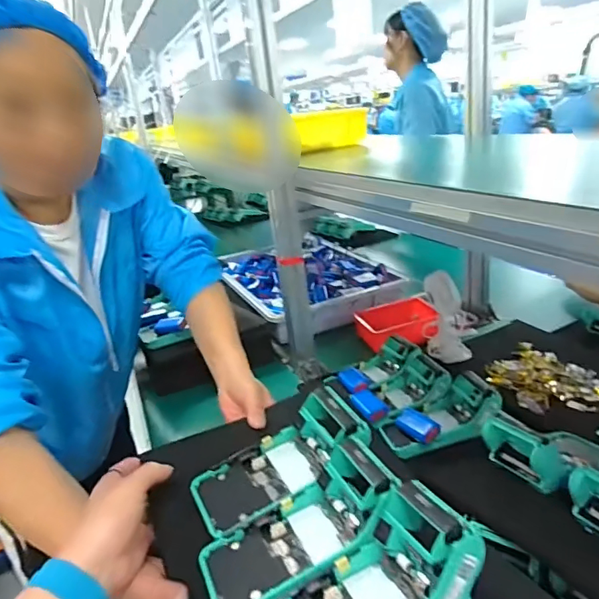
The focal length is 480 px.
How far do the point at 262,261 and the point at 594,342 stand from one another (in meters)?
0.918

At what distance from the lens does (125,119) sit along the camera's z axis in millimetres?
2616

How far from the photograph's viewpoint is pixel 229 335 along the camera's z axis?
71.3 cm

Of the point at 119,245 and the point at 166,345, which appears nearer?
the point at 119,245

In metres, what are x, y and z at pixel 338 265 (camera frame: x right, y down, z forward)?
(0.110, -0.096, 1.351)

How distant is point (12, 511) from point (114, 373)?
295 mm

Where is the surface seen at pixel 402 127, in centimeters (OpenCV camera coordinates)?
(40.0, -66.4, 183.5)

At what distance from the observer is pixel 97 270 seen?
727mm

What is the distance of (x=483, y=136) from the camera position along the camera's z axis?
3.192 feet

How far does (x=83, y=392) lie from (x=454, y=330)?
64.4cm

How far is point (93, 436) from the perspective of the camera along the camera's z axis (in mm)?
837

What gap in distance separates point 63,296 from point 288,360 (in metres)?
0.517

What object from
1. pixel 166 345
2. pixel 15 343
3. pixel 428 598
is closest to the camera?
pixel 428 598

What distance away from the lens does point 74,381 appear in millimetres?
750

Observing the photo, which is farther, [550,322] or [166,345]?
[550,322]

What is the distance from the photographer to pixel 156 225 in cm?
78.0

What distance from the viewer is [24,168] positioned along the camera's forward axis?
0.567 meters

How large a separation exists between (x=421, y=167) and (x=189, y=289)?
1.365 metres

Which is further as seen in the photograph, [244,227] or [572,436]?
[244,227]

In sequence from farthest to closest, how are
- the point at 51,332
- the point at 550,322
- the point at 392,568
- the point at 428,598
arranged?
the point at 550,322
the point at 51,332
the point at 392,568
the point at 428,598

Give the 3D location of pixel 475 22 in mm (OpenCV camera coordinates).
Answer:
(333, -523, 886)

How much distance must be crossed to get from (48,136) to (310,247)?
102.5 centimetres

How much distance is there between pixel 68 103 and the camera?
0.567 m
